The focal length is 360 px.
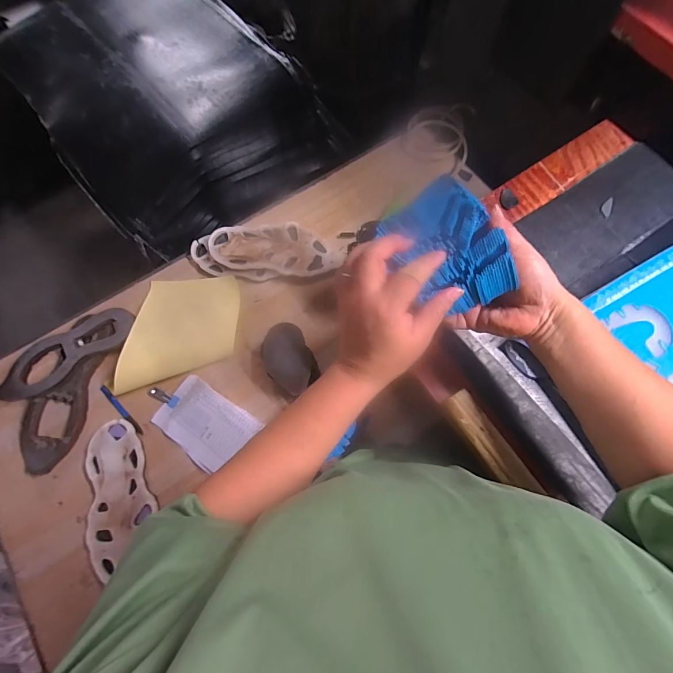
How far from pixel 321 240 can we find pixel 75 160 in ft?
2.270

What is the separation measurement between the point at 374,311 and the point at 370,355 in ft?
0.127

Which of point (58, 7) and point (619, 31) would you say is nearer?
point (619, 31)

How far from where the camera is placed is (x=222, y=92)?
91.7cm

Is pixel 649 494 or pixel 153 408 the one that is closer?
pixel 649 494

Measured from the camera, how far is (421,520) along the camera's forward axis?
9.39 inches

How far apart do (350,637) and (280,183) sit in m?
1.032

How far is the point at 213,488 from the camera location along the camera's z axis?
0.303 meters

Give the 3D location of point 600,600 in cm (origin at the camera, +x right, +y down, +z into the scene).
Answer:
(13.4, 13.4, 18.1)

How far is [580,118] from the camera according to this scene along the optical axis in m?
0.624

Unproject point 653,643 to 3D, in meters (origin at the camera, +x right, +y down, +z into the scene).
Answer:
(0.144, 0.140, 0.162)

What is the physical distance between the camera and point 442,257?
0.983 feet

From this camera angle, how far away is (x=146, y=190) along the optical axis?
0.893m

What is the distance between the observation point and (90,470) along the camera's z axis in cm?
65.6

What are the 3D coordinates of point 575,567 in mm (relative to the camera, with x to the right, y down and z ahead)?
(134, 129, 199)

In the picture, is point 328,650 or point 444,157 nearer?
point 328,650

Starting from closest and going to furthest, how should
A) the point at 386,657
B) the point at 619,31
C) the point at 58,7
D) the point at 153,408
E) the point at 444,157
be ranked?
1. the point at 386,657
2. the point at 619,31
3. the point at 153,408
4. the point at 444,157
5. the point at 58,7

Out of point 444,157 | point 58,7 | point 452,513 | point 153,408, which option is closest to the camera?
point 452,513

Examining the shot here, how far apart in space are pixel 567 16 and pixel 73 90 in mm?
1134

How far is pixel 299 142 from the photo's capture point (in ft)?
3.249

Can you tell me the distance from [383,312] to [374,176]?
0.703m

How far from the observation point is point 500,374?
451 millimetres

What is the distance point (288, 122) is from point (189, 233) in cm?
40.0
